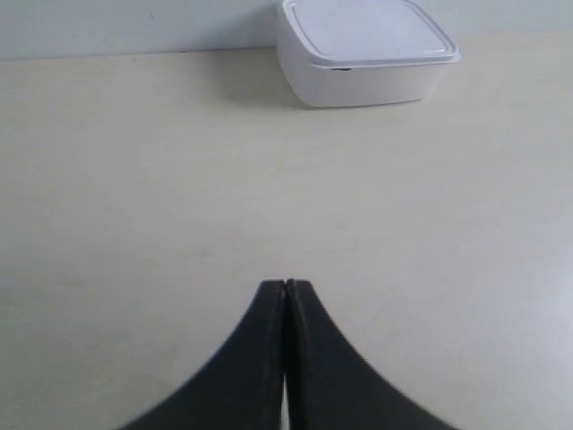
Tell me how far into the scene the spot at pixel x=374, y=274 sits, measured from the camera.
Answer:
363 mm
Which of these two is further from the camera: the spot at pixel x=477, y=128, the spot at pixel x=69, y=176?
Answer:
the spot at pixel x=477, y=128
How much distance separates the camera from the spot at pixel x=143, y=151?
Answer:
414 mm
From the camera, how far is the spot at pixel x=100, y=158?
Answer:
400 mm
